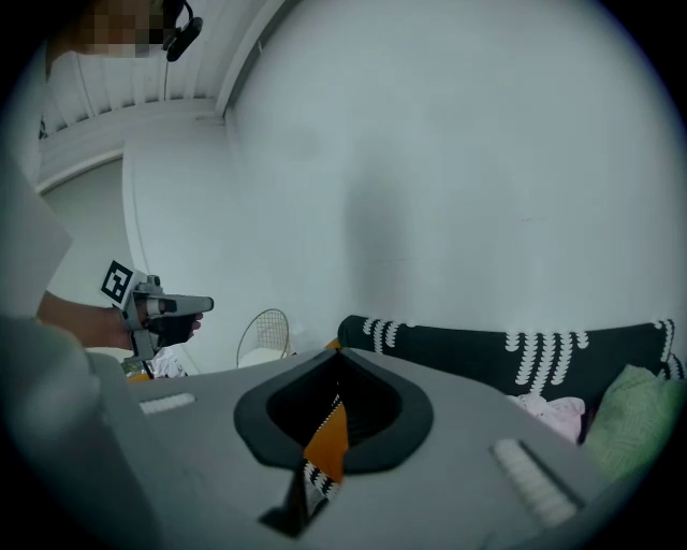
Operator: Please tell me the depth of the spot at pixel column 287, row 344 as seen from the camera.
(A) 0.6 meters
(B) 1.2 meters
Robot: B
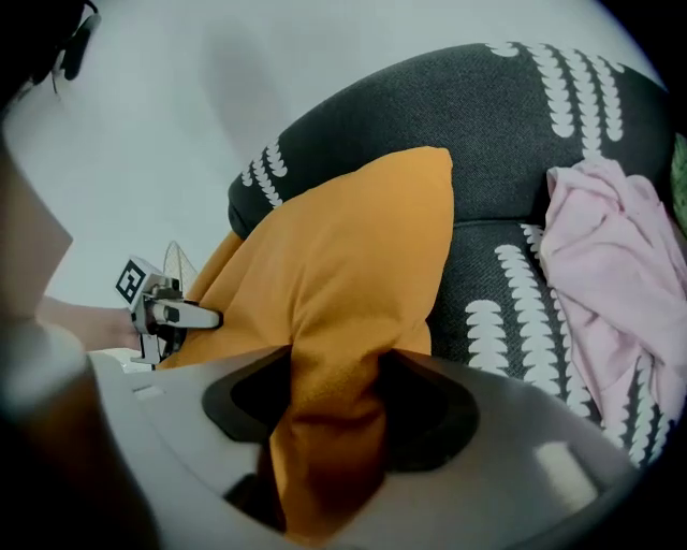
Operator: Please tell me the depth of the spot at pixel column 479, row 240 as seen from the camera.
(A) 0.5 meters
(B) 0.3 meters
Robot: B
